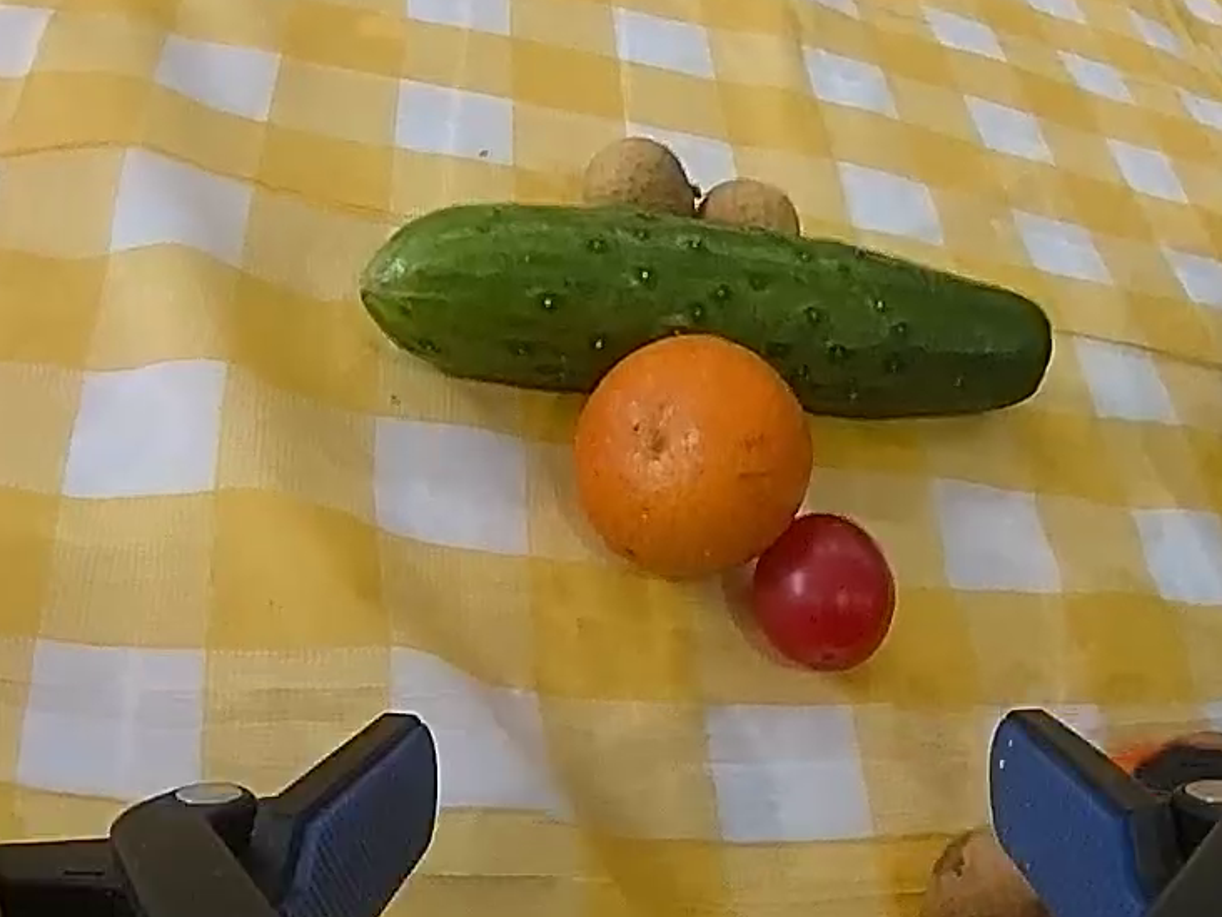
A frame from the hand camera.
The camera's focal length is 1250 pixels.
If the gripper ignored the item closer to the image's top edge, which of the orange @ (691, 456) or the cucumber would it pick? the orange
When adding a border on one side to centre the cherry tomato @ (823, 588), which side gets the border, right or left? right
